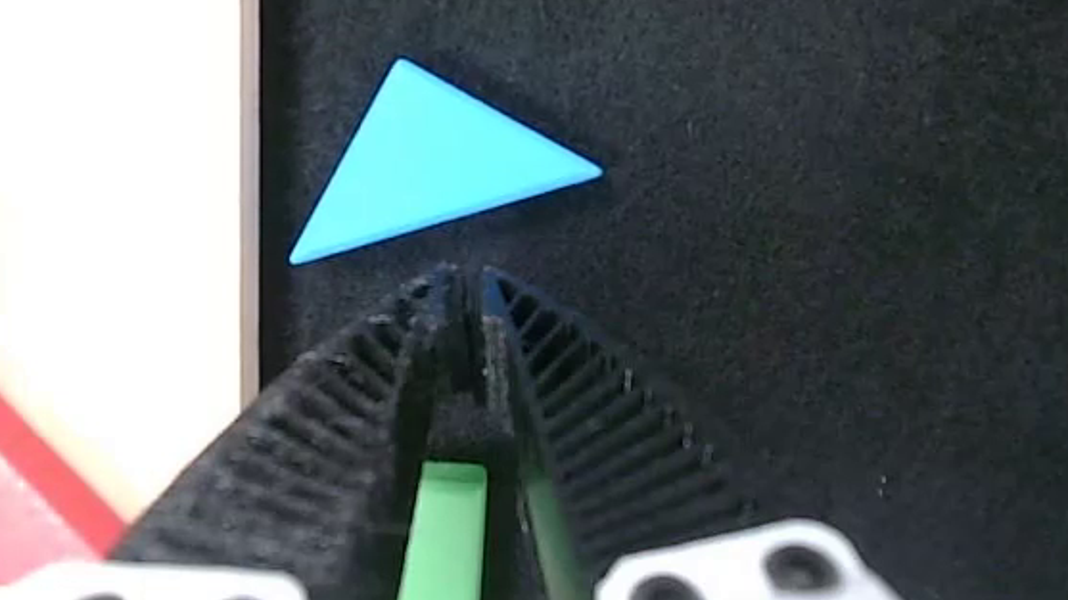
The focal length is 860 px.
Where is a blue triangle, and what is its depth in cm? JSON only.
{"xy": [432, 158], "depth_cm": 12.5}
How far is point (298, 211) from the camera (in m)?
0.134
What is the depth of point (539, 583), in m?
0.140
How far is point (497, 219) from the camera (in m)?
0.134
